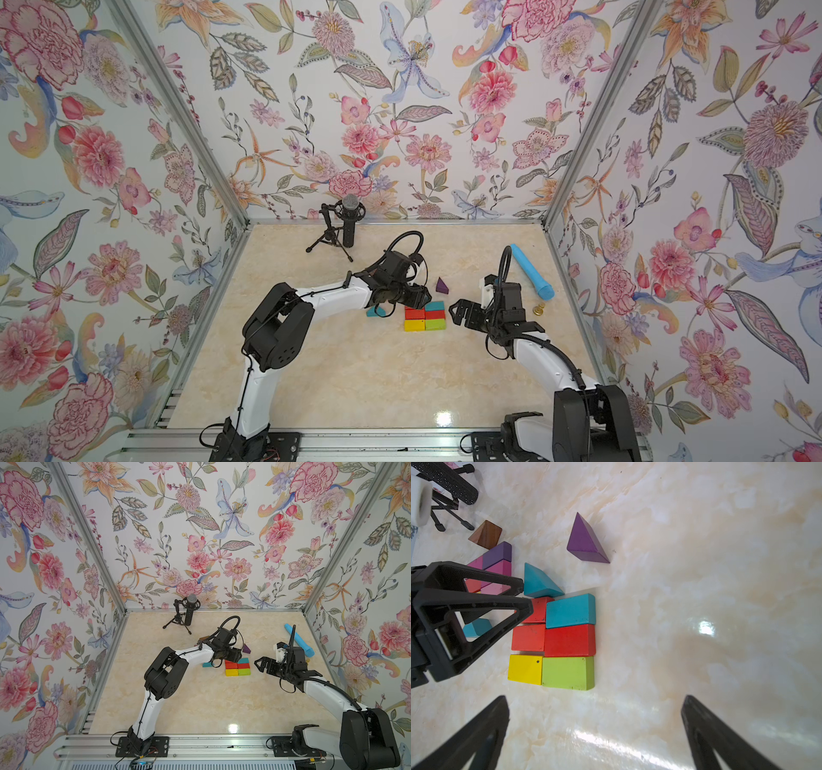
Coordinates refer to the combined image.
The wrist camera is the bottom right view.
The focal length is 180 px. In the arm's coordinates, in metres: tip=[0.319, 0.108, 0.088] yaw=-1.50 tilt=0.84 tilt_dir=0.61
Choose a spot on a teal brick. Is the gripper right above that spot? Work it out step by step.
Teal brick: pixel (570, 611)
Where the gripper would land: (639, 685)
Gap right in the image ≈ -0.068 m
Gap up in the image ≈ 0.068 m
Image right, in the arm's axes = (cos(yaw), sin(yaw)) = (cos(-1.50), sin(-1.50)) = (0.071, -0.997)
Image up, in the arm's axes = (-sin(yaw), cos(yaw)) = (0.997, 0.071)
Move = gap right × image right + gap up × image up = -0.068 × (0.071, -0.997) + 0.068 × (0.997, 0.071) = (0.063, 0.073) m
New position = tip + move = (0.319, 0.108) + (0.063, 0.073) = (0.382, 0.181) m
Length of the move = √(0.063² + 0.073²) = 0.096 m
Lined up (within 0.02 m)? 0.096 ≥ 0.02, so no
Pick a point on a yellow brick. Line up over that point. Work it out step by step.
Yellow brick: pixel (525, 669)
Where the gripper would land: (639, 685)
Gap right in the image ≈ -0.136 m
Gap up in the image ≈ 0.008 m
Image right, in the arm's axes = (cos(yaw), sin(yaw)) = (cos(-1.50), sin(-1.50)) = (0.071, -0.997)
Image up, in the arm's axes = (-sin(yaw), cos(yaw)) = (0.997, 0.071)
Move = gap right × image right + gap up × image up = -0.136 × (0.071, -0.997) + 0.008 × (0.997, 0.071) = (-0.002, 0.136) m
New position = tip + move = (0.319, 0.108) + (-0.002, 0.136) = (0.317, 0.244) m
Length of the move = √((-0.002)² + 0.136²) = 0.136 m
Lined up already (within 0.02 m)? 0.136 ≥ 0.02, so no
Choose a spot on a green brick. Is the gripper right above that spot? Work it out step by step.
Green brick: pixel (567, 673)
Where the gripper would land: (639, 685)
Gap right in the image ≈ -0.071 m
Gap up in the image ≈ 0.007 m
Image right, in the arm's axes = (cos(yaw), sin(yaw)) = (cos(-1.50), sin(-1.50)) = (0.071, -0.997)
Image up, in the arm's axes = (-sin(yaw), cos(yaw)) = (0.997, 0.071)
Move = gap right × image right + gap up × image up = -0.071 × (0.071, -0.997) + 0.007 × (0.997, 0.071) = (0.002, 0.071) m
New position = tip + move = (0.319, 0.108) + (0.002, 0.071) = (0.321, 0.179) m
Length of the move = √(0.002² + 0.071²) = 0.071 m
Lined up (within 0.02 m)? 0.071 ≥ 0.02, so no
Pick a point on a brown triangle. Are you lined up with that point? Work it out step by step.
Brown triangle: pixel (487, 533)
Where the gripper would land: (639, 685)
Gap right in the image ≈ -0.248 m
Gap up in the image ≈ 0.211 m
Image right, in the arm's axes = (cos(yaw), sin(yaw)) = (cos(-1.50), sin(-1.50)) = (0.071, -0.997)
Image up, in the arm's axes = (-sin(yaw), cos(yaw)) = (0.997, 0.071)
Move = gap right × image right + gap up × image up = -0.248 × (0.071, -0.997) + 0.211 × (0.997, 0.071) = (0.193, 0.262) m
New position = tip + move = (0.319, 0.108) + (0.193, 0.262) = (0.512, 0.370) m
Length of the move = √(0.193² + 0.262²) = 0.325 m
Lined up (within 0.02 m)? 0.325 ≥ 0.02, so no
